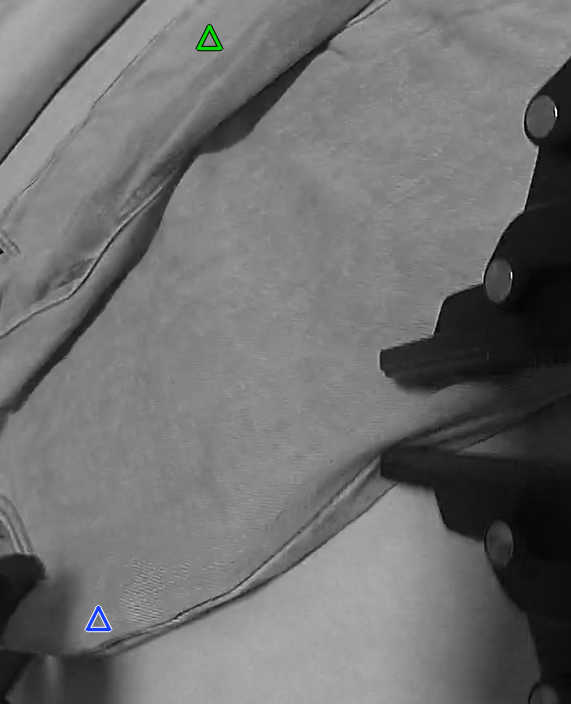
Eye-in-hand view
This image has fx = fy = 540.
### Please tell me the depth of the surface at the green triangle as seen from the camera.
0.200 metres.

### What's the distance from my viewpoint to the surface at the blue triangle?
0.149 metres.

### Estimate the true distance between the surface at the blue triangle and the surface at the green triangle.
0.222 metres.

